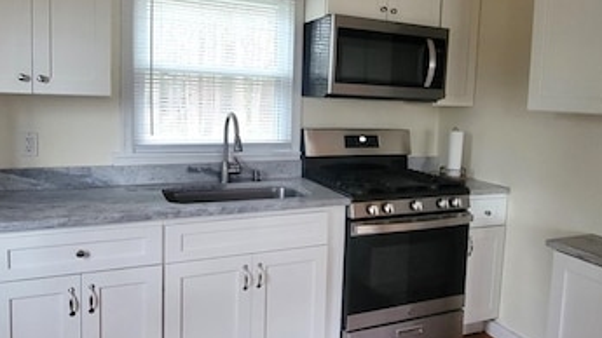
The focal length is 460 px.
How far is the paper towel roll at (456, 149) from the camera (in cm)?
305.7
